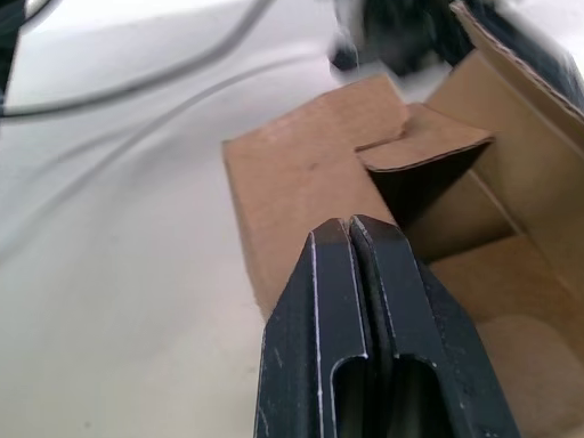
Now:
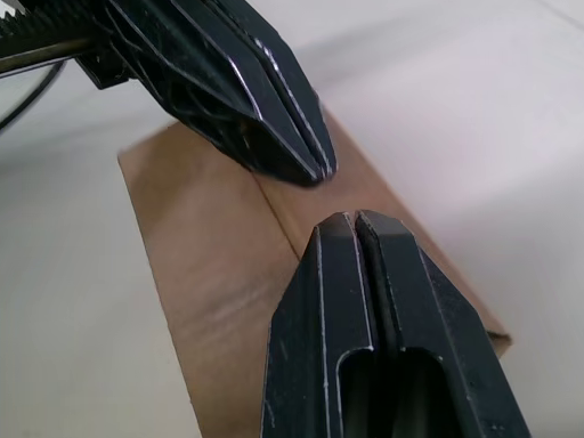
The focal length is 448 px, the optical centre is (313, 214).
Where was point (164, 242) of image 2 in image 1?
[257, 232]
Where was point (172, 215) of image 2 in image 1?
[267, 204]
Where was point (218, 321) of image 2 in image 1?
hidden
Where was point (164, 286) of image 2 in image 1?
[255, 278]
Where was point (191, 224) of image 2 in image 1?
[286, 216]
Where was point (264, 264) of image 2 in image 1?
hidden
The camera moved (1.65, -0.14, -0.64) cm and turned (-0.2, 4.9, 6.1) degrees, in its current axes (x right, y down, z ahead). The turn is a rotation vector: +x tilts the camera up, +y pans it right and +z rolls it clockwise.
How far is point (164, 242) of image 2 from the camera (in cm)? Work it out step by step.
In image 1: (257, 232)
Lens distortion: small
With the camera's turn undone = (257, 232) rotated by (0.2, -4.9, -6.1) degrees = (220, 239)
Parallax in x = 220 - 164 = 56 px
Pixels from centre = 220 - 313 = -93 px
Depth = (focal length × move right - pixels from centre × move ahead) / parallax = (448 × 1.65 - (-93) × (-0.64)) / 56 = (739.2 - 59.52) / 56 = 679.68 / 56 = 12.1 cm
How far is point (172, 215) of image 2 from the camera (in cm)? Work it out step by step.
In image 1: (267, 204)
Lens distortion: small
With the camera's turn undone = (267, 204) rotated by (0.2, -4.9, -6.1) degrees = (227, 209)
Parallax in x = 227 - 172 = 55 px
Pixels from centre = 227 - 313 = -86 px
Depth = (focal length × move right - pixels from centre × move ahead) / parallax = (448 × 1.65 - (-86) × (-0.64)) / 55 = (739.2 - 55.04) / 55 = 684.16 / 55 = 12.4 cm
